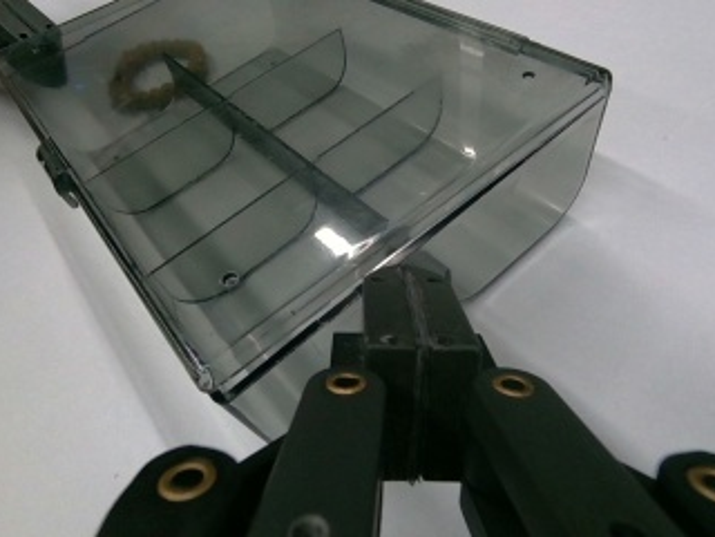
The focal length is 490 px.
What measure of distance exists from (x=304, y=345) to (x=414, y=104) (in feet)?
0.376

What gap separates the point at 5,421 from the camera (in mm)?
154

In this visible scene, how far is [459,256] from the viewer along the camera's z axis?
0.366ft

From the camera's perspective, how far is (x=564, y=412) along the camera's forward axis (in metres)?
0.064

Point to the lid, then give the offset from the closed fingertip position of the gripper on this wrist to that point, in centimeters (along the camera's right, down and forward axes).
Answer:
(307,168), offset (-2.5, -4.4, 5.8)

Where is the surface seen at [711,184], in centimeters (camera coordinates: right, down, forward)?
(11.5, -2.7, 15.8)

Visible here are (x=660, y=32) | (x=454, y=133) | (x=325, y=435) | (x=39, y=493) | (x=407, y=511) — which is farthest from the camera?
(x=660, y=32)

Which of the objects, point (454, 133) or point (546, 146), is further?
point (454, 133)

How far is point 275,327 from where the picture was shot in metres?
0.098

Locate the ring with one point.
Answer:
(155, 68)

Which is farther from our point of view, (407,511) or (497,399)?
(407,511)

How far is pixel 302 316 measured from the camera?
3.72 inches

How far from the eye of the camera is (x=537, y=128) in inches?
4.76

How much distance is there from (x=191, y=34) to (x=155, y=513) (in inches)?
8.90

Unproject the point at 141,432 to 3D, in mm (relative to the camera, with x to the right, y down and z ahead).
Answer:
(-64, 49, 143)

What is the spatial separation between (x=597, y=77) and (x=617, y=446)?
9.4 cm

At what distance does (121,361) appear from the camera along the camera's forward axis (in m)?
0.159

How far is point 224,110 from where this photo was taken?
0.192 meters
